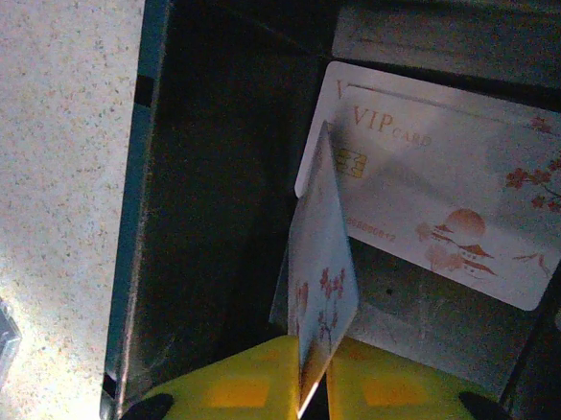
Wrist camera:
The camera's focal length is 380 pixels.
range to the pale credit card at (321, 288) from gripper tips - 0.018 meters
